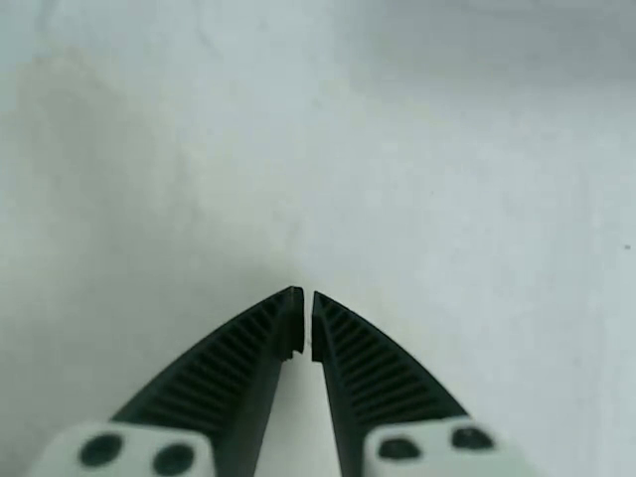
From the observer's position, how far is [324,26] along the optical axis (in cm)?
14.8

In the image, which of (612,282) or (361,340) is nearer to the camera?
(361,340)

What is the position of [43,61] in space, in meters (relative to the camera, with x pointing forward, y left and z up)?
(0.149, 0.095, 0.059)

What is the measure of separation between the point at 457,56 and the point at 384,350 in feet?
0.326

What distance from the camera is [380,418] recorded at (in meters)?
0.084

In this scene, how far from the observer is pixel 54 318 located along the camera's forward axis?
5.52 inches

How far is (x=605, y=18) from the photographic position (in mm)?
145

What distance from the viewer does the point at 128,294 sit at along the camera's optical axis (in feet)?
0.460

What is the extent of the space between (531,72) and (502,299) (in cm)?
7.3

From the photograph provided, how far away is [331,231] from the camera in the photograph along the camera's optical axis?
0.140m

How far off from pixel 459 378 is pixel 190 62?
13.1cm

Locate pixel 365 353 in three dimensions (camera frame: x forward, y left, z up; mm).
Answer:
(101, -8, -26)

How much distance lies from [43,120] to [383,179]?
112 millimetres

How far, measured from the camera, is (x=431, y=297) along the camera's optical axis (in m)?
0.137

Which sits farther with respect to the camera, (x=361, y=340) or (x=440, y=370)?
(x=440, y=370)

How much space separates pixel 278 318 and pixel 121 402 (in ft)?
0.210

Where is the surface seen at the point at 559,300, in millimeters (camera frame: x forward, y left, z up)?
(136, -70, -19)

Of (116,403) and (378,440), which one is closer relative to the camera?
(378,440)

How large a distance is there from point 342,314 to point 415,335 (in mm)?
34

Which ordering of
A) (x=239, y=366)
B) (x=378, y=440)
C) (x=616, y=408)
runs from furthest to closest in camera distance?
(x=616, y=408) → (x=239, y=366) → (x=378, y=440)

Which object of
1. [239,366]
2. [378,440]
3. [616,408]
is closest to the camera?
[378,440]

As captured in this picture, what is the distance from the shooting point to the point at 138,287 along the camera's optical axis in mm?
140

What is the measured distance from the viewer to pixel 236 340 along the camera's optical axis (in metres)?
0.104
